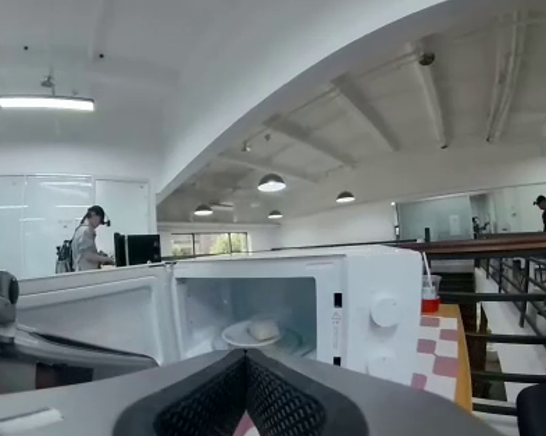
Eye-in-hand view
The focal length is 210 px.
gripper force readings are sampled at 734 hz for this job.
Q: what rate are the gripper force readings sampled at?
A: they're sampled at 734 hz.
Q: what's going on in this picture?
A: a gripper is in front of an open white microwave with a plate and a pale item inside, in a bright room with people in the background.
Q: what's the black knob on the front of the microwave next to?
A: the knobs on the microwave are white, not black, and they're beside the open cavity on the front panel.
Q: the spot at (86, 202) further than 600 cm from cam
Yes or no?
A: no
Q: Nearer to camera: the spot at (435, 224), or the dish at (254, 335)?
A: the dish at (254, 335)
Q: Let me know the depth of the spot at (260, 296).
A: 62 cm
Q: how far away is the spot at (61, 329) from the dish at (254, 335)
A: 40 cm
